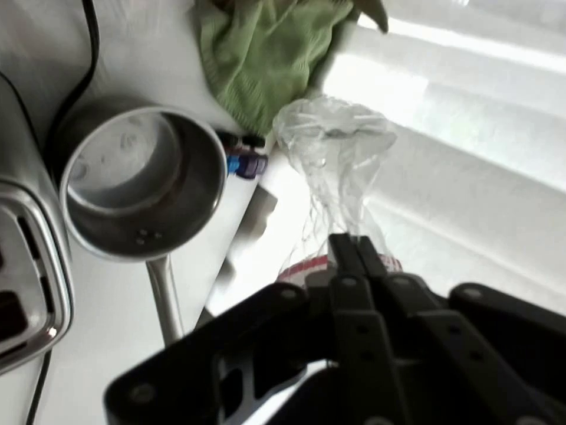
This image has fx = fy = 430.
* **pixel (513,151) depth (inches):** 15.5
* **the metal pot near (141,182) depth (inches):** 18.3
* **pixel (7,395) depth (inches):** 19.7
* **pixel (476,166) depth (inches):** 16.0
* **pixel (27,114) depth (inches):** 14.3
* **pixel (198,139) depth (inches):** 17.0
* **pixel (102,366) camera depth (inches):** 22.6
